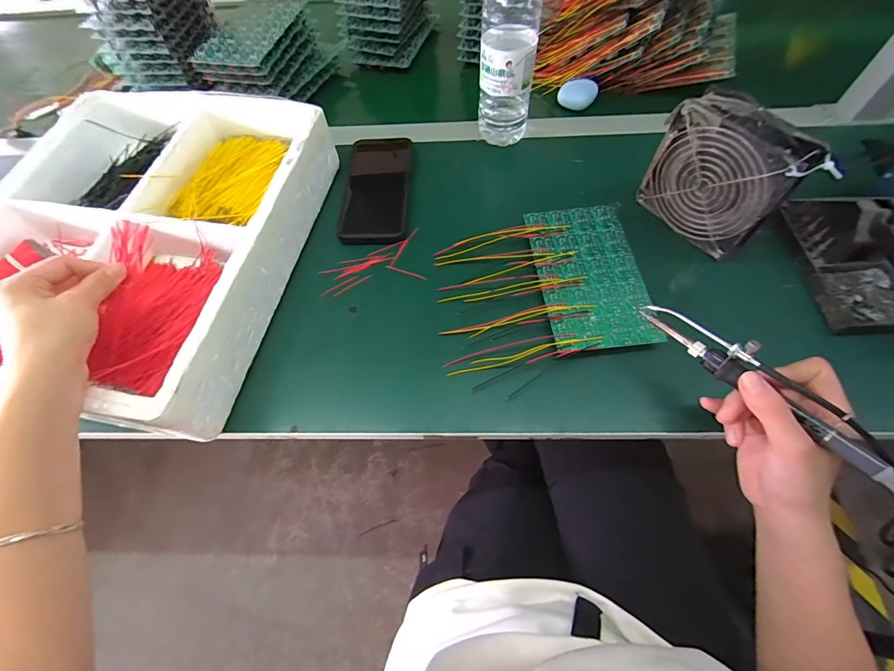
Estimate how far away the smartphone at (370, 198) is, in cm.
48.5
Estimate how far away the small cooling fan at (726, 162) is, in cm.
38.2
